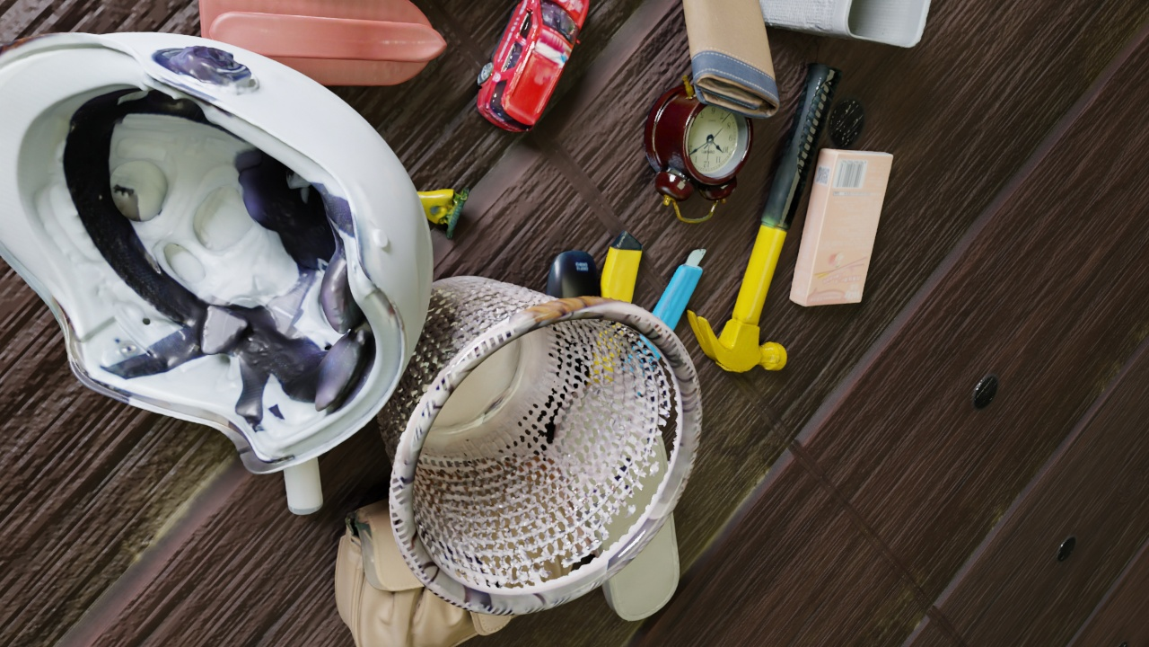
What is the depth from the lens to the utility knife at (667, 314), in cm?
77.0
